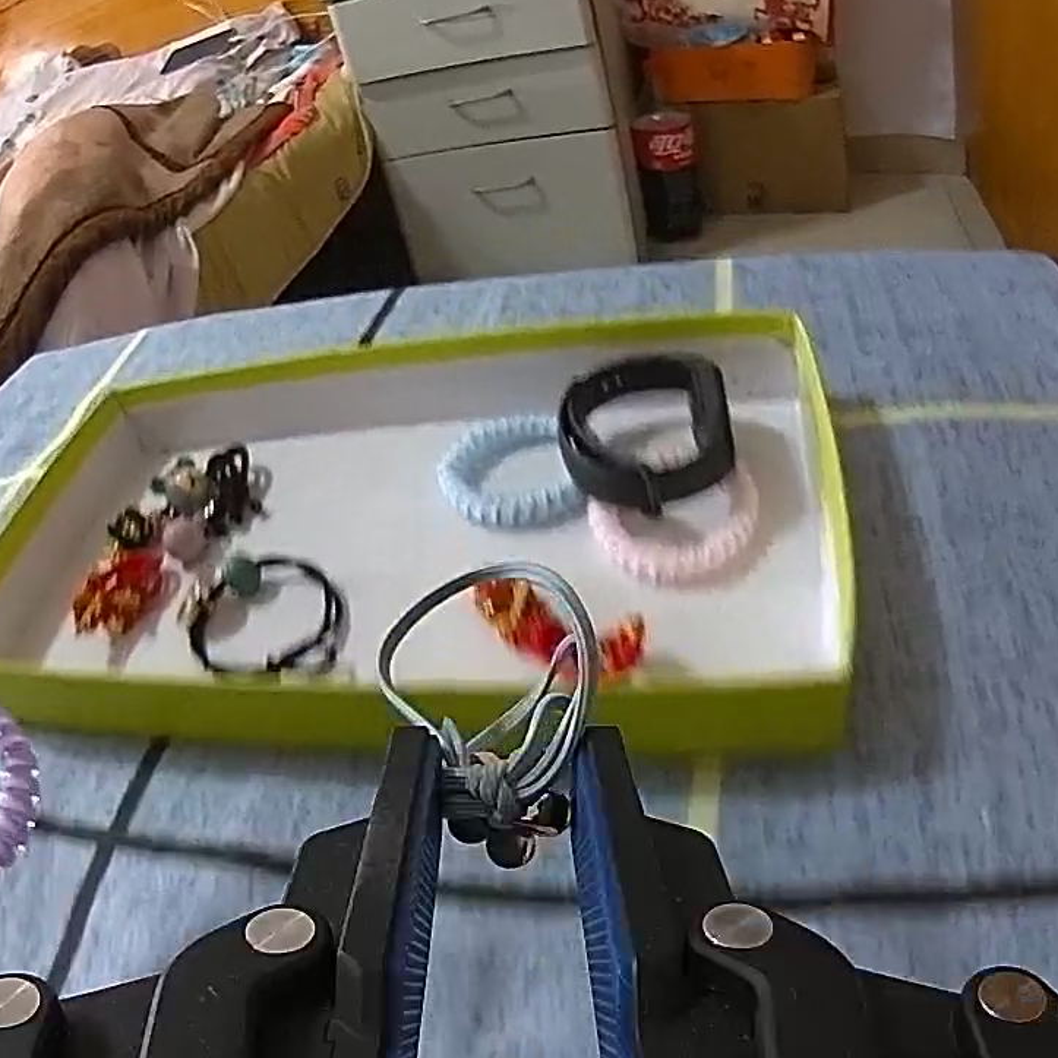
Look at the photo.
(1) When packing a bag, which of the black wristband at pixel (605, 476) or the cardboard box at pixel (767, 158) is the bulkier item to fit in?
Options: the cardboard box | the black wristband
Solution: the cardboard box
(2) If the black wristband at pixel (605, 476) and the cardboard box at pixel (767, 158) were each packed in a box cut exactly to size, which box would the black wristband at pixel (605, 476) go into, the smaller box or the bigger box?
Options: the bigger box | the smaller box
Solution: the smaller box
